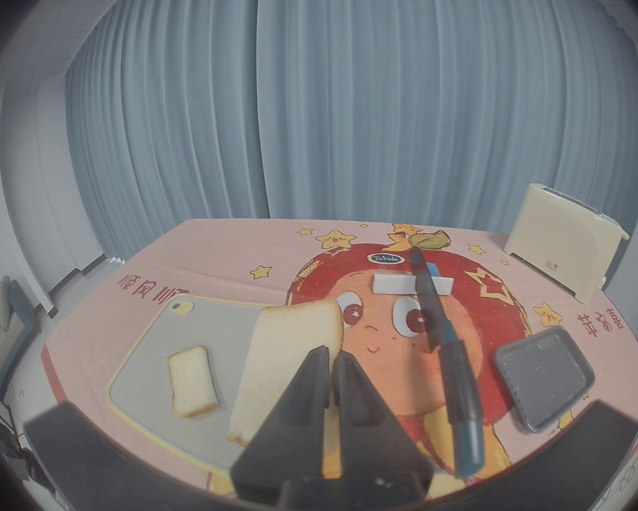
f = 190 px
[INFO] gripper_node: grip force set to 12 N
Q1. Is the separation between the knife at (452, 357) and the camera under 6 cm? Answer yes or no.
A1. no

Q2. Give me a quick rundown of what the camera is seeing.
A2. A gripper is reaching over a table with a pink cartoon-print cover, with pale blue curtains behind it. There's bread on a grey cutting board on the left, a long dark-handled tool that looks like a knife near the middle, and a small grey tray and a cream toaster on the right.

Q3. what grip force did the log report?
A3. 12 N

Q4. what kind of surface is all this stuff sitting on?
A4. a table with a pink cartoon-print cover

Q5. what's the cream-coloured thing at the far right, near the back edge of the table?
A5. a toaster

